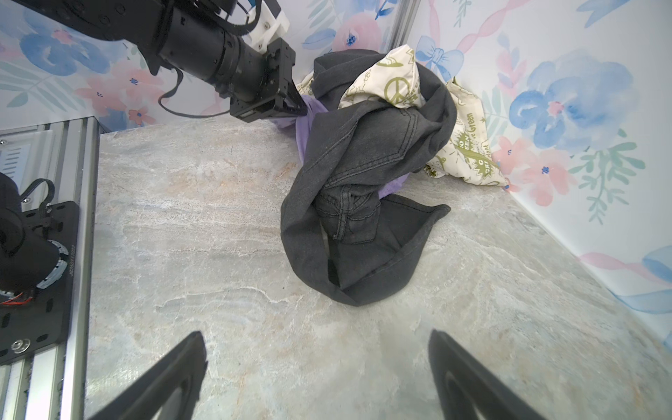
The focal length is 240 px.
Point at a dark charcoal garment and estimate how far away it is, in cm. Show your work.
Location: (372, 142)
Opposite edges: (344, 303), (389, 104)
Span in pixels = √((389 - 344)² + (303 - 104)²) = 204 px
Actual span ≈ 24.3 cm
Distance = focal length × actual span / span in pixels = 240 × 24.3 / 204 = 28.6 cm
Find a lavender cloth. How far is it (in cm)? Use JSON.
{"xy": [304, 121], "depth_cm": 38.4}
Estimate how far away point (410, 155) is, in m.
0.287
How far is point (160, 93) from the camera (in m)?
0.499
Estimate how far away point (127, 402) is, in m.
0.061
